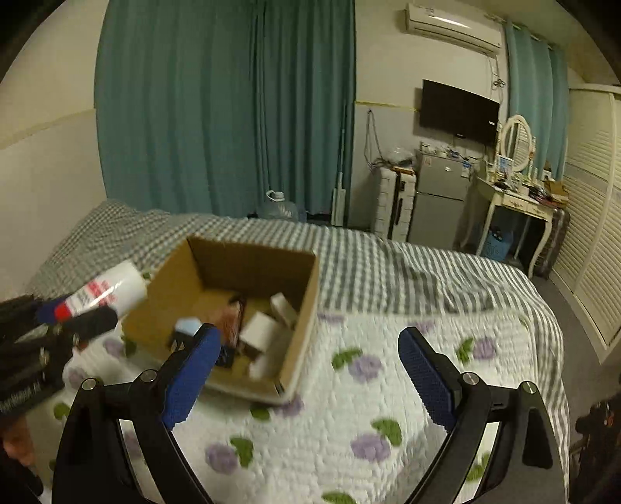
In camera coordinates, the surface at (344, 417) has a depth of 0.245 m.
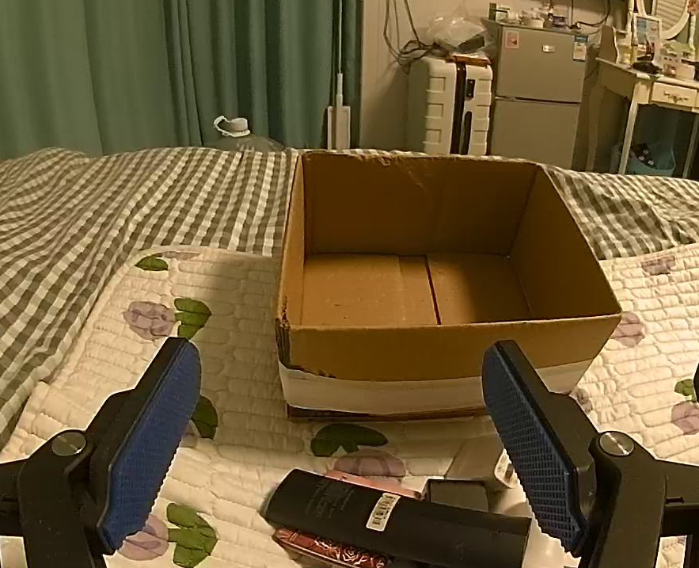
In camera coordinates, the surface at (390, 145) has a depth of 2.299 m.
